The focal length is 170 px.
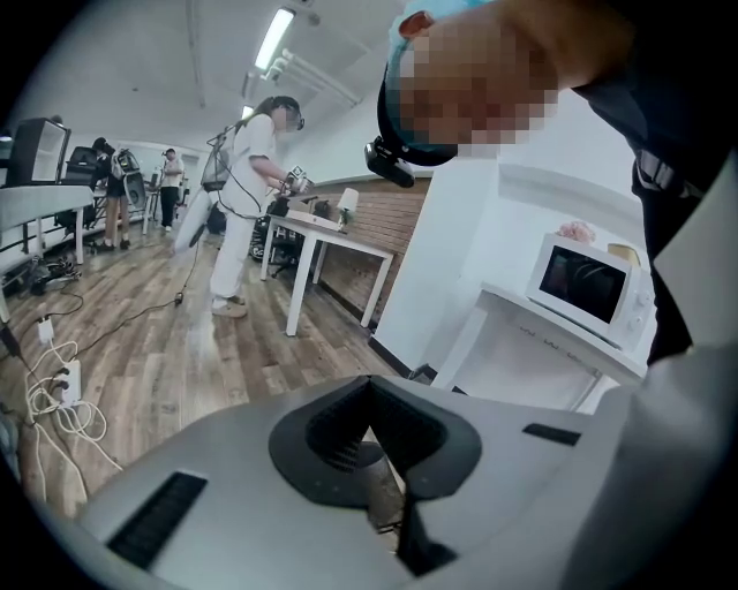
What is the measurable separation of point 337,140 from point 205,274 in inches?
100.45

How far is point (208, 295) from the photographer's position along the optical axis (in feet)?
3.82

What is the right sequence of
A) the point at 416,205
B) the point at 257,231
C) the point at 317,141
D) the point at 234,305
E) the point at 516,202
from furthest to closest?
the point at 257,231
the point at 317,141
the point at 416,205
the point at 234,305
the point at 516,202

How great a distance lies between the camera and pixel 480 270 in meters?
0.96

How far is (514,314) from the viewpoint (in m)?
0.42

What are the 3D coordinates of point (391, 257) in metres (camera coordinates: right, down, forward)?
(0.207, -0.294, 1.441)

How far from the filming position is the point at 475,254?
88.9 centimetres

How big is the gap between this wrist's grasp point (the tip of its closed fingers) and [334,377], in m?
0.94

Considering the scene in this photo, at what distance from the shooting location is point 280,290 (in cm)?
177.5

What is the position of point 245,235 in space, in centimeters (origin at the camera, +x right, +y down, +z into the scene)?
(-75.7, -35.3, 92.5)

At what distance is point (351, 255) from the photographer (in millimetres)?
1892

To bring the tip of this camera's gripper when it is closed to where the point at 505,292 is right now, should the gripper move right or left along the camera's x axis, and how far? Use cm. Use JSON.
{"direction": "right", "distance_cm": 38.8}

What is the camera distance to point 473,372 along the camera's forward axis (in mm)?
962

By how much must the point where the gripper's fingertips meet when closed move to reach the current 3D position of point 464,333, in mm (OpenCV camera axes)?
(320, 87, 424)

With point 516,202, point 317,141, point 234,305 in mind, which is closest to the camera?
point 516,202

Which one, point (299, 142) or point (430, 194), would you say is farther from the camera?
point (299, 142)

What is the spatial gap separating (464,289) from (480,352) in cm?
40.8

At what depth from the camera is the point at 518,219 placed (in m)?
0.79

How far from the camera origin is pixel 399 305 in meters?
1.17

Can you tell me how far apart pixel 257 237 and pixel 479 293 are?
4.01 meters

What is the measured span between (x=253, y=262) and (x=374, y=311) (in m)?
2.08

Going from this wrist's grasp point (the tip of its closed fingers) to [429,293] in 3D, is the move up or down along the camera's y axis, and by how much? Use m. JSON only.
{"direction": "up", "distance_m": 0.047}

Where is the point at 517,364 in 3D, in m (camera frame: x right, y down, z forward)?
(0.867, 0.420, 0.775)

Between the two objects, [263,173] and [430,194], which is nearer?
[263,173]

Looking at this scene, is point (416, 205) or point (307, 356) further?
point (416, 205)

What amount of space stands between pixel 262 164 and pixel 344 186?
4.981 feet

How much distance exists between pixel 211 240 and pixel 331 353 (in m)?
3.69
